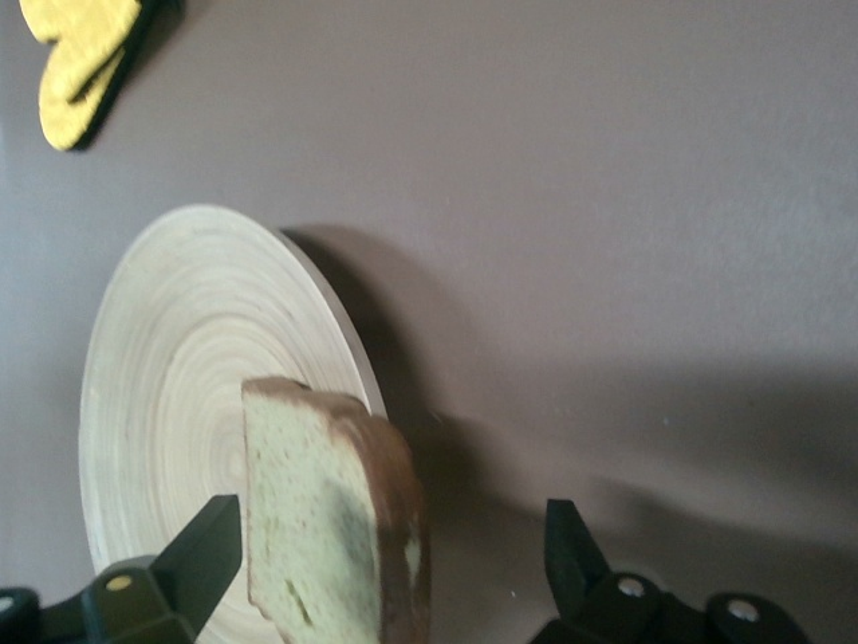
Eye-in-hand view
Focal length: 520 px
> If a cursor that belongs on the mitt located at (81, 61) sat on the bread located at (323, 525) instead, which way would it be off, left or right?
right
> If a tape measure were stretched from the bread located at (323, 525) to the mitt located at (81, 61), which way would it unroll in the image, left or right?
left
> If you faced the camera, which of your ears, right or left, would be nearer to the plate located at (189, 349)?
right
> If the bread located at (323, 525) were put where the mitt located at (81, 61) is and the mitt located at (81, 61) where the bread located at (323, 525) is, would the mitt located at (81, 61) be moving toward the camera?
yes
